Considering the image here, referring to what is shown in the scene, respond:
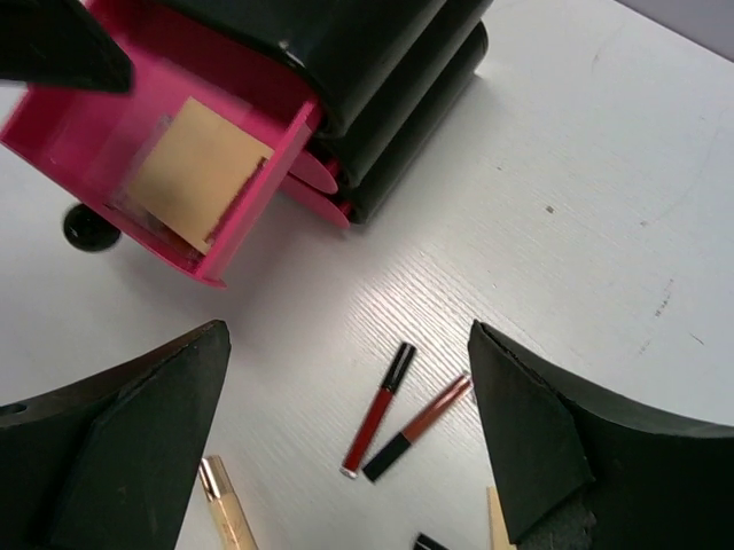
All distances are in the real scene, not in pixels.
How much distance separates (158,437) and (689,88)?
1.589 feet

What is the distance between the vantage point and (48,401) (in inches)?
3.18

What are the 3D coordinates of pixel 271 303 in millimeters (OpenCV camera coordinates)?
(-80, 18, 372)

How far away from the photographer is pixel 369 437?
0.327m

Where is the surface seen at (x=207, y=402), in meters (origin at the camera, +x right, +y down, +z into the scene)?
(-0.047, 0.035, 0.131)

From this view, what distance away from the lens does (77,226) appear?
0.256 metres

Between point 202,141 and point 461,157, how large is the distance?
22.6 cm

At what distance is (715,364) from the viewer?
322mm

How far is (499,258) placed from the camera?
0.363m

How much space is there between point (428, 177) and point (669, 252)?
20.1 cm

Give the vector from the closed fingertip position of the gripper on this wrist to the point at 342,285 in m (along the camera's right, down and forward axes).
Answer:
(-0.014, -0.013, 0.221)

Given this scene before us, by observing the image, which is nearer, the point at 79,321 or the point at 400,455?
the point at 400,455

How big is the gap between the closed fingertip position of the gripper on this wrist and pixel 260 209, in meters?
0.125

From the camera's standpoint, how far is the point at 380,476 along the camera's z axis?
12.52 inches

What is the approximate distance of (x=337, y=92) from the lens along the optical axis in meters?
0.231

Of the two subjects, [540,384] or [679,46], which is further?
[679,46]

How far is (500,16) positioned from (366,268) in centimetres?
28.8

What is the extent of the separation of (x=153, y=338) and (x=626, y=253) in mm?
392

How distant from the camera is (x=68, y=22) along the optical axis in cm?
15.6

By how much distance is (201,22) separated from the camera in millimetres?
231

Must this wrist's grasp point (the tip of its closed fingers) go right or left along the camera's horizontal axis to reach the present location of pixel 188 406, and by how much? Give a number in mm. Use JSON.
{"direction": "left", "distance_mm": 41}

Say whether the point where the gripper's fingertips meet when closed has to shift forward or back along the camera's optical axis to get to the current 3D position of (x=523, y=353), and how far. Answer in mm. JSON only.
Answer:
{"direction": "back", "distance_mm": 35}

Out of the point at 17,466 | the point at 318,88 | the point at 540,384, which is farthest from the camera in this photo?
the point at 318,88

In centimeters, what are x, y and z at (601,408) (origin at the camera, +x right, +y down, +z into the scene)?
(4.2, 2.2, 7.9)

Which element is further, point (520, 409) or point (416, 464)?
point (416, 464)

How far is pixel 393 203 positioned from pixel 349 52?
0.553ft

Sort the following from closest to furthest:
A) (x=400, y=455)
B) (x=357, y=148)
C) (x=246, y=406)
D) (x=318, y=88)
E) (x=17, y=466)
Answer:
(x=17, y=466), (x=318, y=88), (x=357, y=148), (x=400, y=455), (x=246, y=406)
